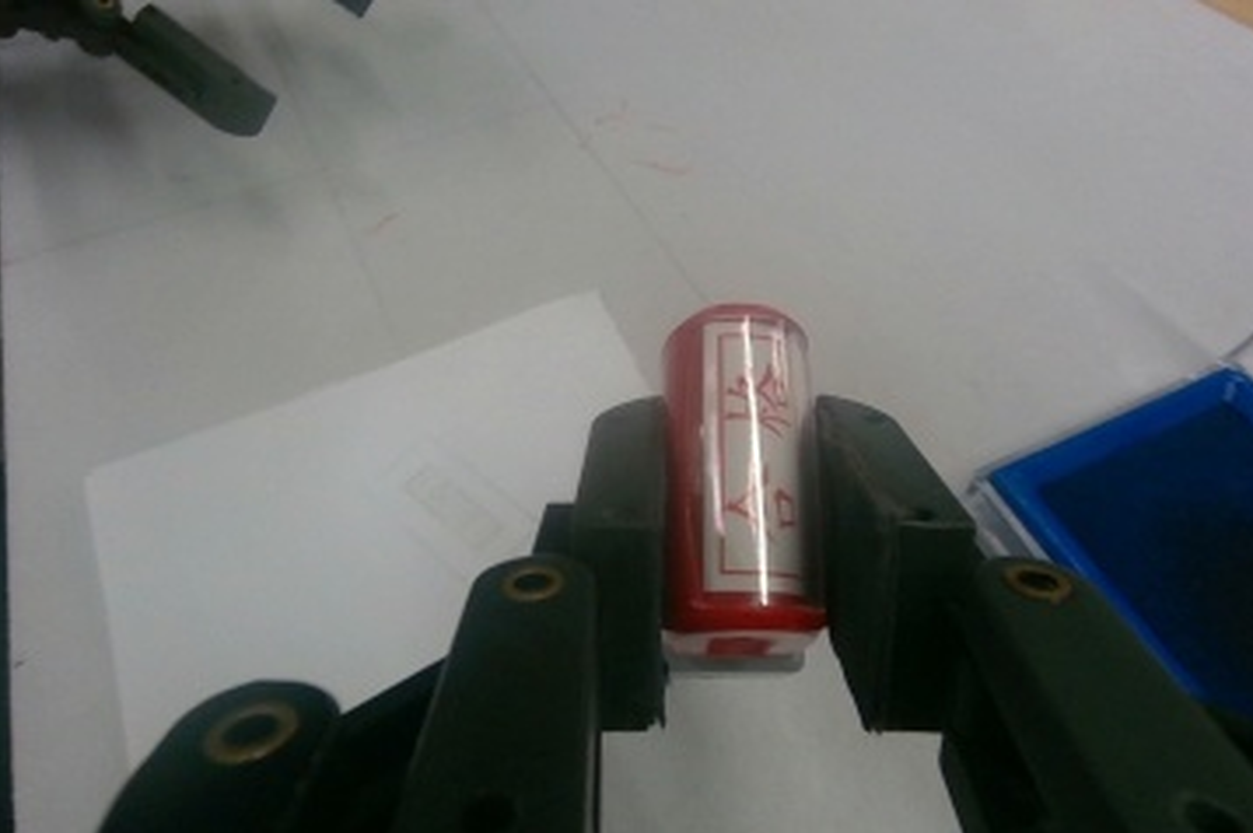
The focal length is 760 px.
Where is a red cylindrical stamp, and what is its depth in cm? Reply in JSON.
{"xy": [747, 617], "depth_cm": 8.5}
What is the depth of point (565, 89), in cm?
31.0
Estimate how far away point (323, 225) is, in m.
0.261
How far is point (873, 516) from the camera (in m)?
0.076
